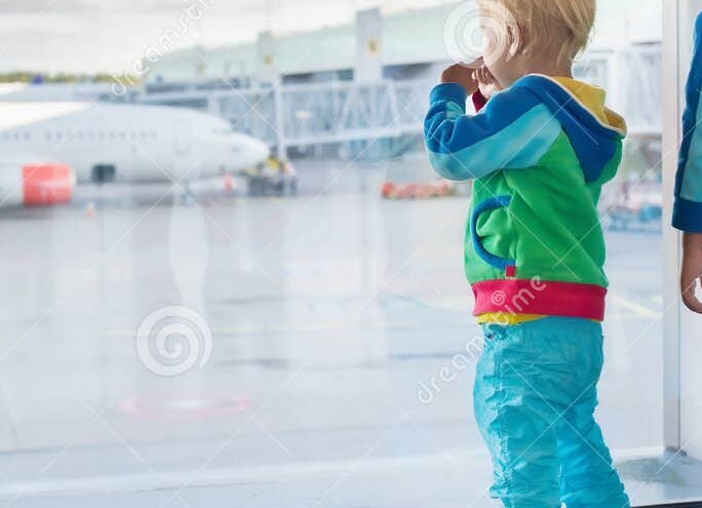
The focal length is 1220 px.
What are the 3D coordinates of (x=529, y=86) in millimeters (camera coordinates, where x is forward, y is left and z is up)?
(2036, -297, 279)

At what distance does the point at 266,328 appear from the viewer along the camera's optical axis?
8.42ft

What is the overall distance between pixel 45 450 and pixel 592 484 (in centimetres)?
109

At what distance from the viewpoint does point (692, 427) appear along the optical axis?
270 centimetres

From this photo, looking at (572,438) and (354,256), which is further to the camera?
(354,256)

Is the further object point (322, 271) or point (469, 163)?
point (322, 271)

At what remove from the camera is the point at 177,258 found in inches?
101

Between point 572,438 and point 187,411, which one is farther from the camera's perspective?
point 187,411

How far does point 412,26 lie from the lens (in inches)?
99.0

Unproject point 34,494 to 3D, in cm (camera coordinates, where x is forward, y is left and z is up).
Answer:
(242, 63, -47)

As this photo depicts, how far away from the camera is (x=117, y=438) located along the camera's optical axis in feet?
8.35

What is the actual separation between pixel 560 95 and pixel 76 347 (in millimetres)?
1165

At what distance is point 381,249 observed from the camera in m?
2.59

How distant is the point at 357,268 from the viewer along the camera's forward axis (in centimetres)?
258

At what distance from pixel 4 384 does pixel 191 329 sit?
397 millimetres

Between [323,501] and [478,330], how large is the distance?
0.49 meters

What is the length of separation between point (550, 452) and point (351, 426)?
62 centimetres

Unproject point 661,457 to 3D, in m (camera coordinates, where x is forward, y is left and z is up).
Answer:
(2.71, -0.68, -0.44)

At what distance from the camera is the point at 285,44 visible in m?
2.45

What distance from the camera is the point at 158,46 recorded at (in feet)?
7.84

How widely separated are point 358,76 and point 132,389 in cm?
81
